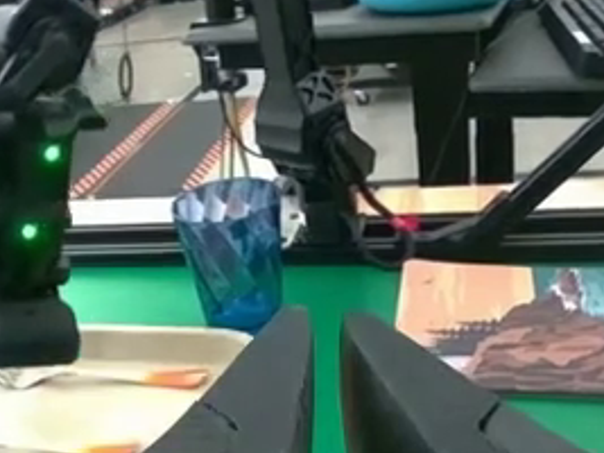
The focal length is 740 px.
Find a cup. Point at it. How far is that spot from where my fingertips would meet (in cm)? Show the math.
Where the fingertips would meet: at (327, 339), depth ≈ 11.0 cm
Cup: at (225, 211), depth ≈ 61.8 cm
Forward = object depth - fingertip depth = 61.8 - 11.0 = 50.8 cm
Right of the fingertips ≈ -3.9 cm
Down from the fingertips ≈ -1.8 cm
Straight-line distance = sqrt(forward^2 + right^2 + down^2) = sqrt(50.8^2 + (-3.9)^2 + (-1.8)^2) = 51.0 cm
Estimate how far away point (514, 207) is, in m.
0.643
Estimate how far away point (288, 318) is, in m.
0.102
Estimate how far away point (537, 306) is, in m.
0.569
